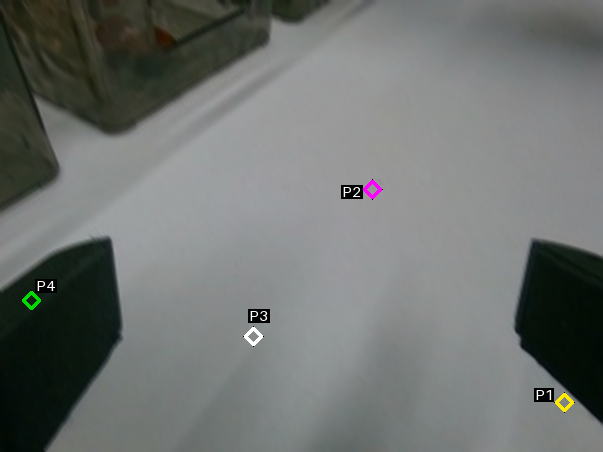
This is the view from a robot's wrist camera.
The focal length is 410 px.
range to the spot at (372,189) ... 8 inches
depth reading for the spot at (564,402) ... 6 inches
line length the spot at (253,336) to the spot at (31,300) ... 4 inches
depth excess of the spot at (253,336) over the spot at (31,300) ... 3 inches
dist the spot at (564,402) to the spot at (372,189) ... 5 inches
